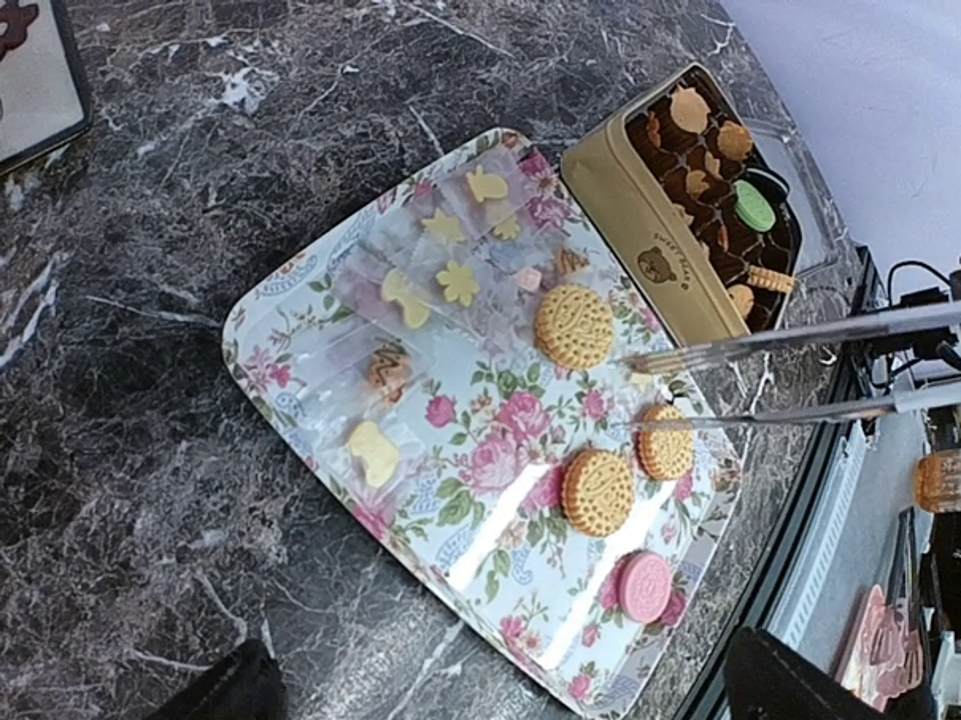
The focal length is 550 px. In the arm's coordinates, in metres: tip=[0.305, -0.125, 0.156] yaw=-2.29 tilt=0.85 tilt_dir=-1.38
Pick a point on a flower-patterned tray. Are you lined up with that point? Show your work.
Flower-patterned tray: pixel (493, 420)
Where the gripper would land if it went straight down: (308, 577)
Offset right in the picture ≈ 0.089 m
Offset up in the picture ≈ 0.073 m
Picture right, in the arm's axes = (cos(yaw), sin(yaw)) = (cos(-2.29), sin(-2.29)) = (-0.659, -0.752)
Picture up, in the arm's axes = (-sin(yaw), cos(yaw)) = (0.752, -0.659)
Move = offset right × picture right + offset up × picture up = 0.089 × (-0.659, -0.752) + 0.073 × (0.752, -0.659) = (-0.004, -0.115) m
New position = tip + move = (0.305, -0.125) + (-0.004, -0.115) = (0.301, -0.240) m
Distance to move = √((-0.004)² + (-0.115)²) = 0.115 m
Lined up (within 0.02 m)? 0.115 ≥ 0.02, so no
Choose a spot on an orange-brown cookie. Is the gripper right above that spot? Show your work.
Orange-brown cookie: pixel (664, 449)
Where the gripper would land if it went straight down: (308, 577)
Offset right in the picture ≈ 0.208 m
Offset up in the picture ≈ 0.061 m
Picture right, in the arm's axes = (cos(yaw), sin(yaw)) = (cos(-2.29), sin(-2.29)) = (-0.659, -0.752)
Picture up, in the arm's axes = (-sin(yaw), cos(yaw)) = (0.752, -0.659)
Move = offset right × picture right + offset up × picture up = 0.208 × (-0.659, -0.752) + 0.061 × (0.752, -0.659) = (-0.091, -0.197) m
New position = tip + move = (0.305, -0.125) + (-0.091, -0.197) = (0.214, -0.322) m
Distance to move = √((-0.091)² + (-0.197)²) = 0.217 m
Lined up (within 0.02 m)? 0.217 ≥ 0.02, so no
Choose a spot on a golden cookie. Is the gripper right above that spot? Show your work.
Golden cookie: pixel (598, 493)
Where the gripper would land if it went straight down: (308, 577)
Offset right in the picture ≈ 0.148 m
Offset up in the picture ≈ 0.036 m
Picture right, in the arm's axes = (cos(yaw), sin(yaw)) = (cos(-2.29), sin(-2.29)) = (-0.659, -0.752)
Picture up, in the arm's axes = (-sin(yaw), cos(yaw)) = (0.752, -0.659)
Move = offset right × picture right + offset up × picture up = 0.148 × (-0.659, -0.752) + 0.036 × (0.752, -0.659) = (-0.070, -0.135) m
New position = tip + move = (0.305, -0.125) + (-0.070, -0.135) = (0.235, -0.260) m
Distance to move = √((-0.070)² + (-0.135)²) = 0.152 m
Lined up (within 0.02 m)? 0.152 ≥ 0.02, so no
